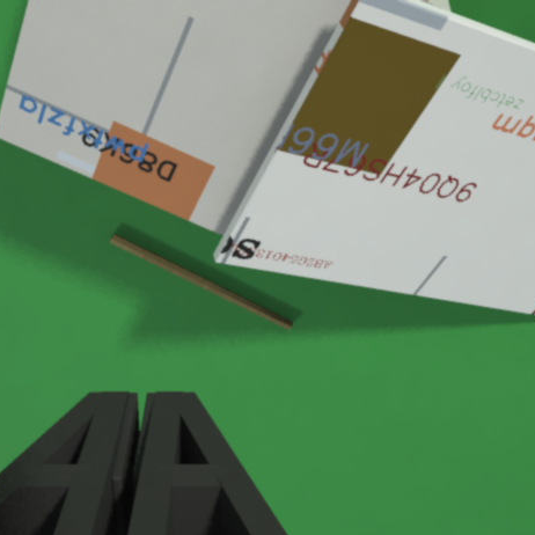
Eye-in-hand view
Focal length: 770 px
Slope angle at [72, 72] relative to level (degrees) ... 0
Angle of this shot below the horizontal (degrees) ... 52
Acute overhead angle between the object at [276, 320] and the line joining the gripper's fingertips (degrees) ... 27
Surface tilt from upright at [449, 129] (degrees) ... 69
